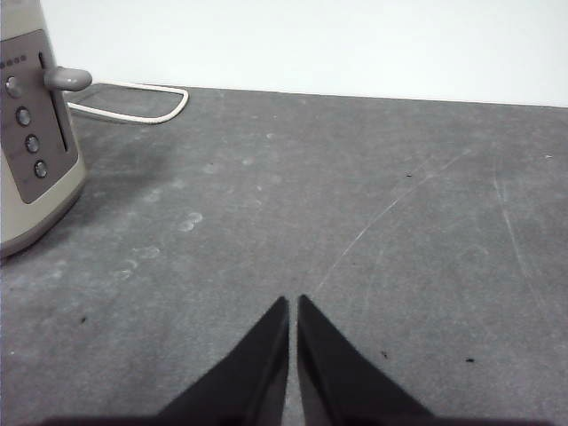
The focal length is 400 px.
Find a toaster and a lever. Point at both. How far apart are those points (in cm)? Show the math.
Toaster: at (42, 168), depth ≈ 31.2 cm
Lever: at (58, 79), depth ≈ 30.4 cm
Gap across the image ≈ 6.9 cm
Depth gap = 31.2 − 30.4 = 0.8 cm
Total distance = √(gap across the image² + depth gap²) = √(6.9² + 0.8²) = 6.9 cm
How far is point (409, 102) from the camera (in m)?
0.694
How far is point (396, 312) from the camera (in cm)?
28.2
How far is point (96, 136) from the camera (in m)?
0.519
